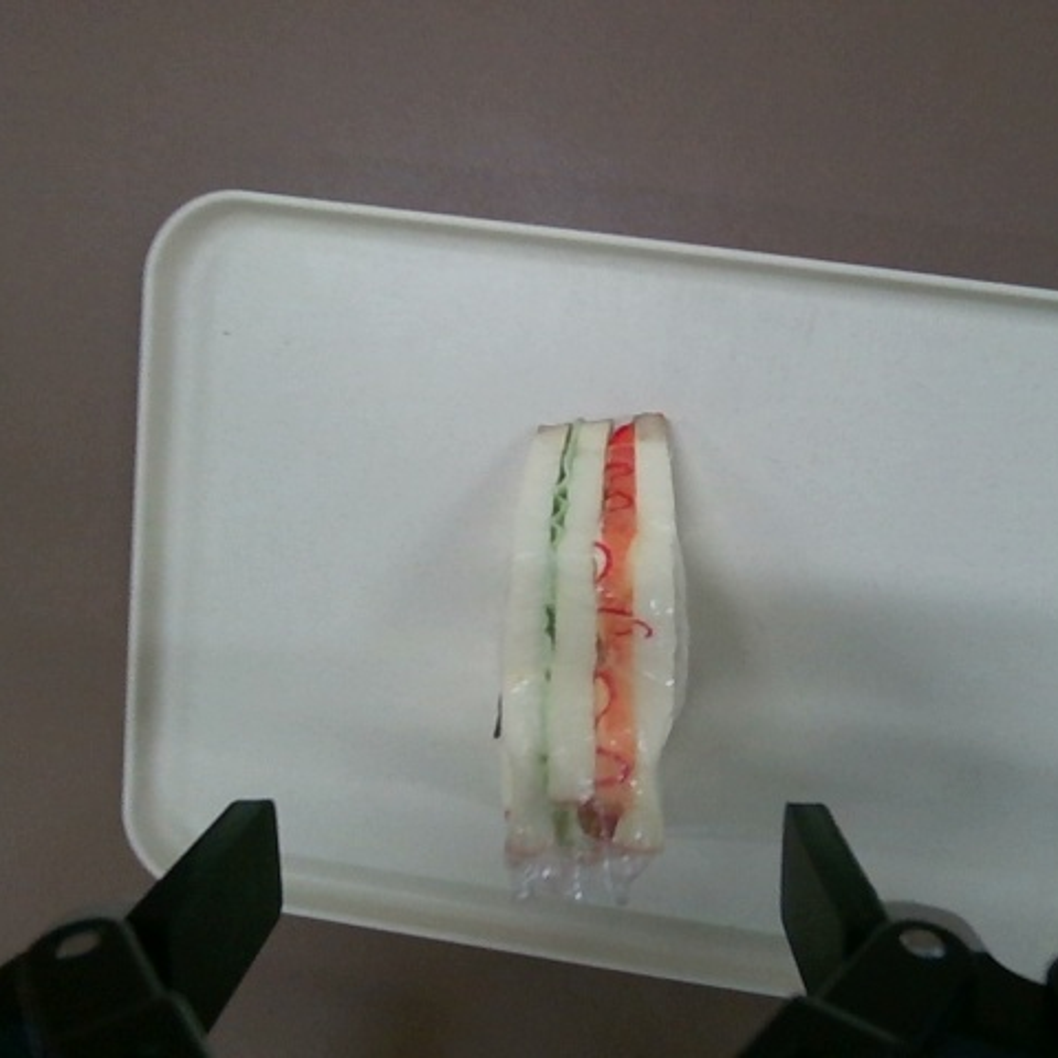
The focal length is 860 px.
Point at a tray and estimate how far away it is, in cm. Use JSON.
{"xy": [948, 549], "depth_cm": 30.1}
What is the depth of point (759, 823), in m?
0.321
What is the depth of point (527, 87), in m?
0.289
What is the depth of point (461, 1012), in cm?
34.4
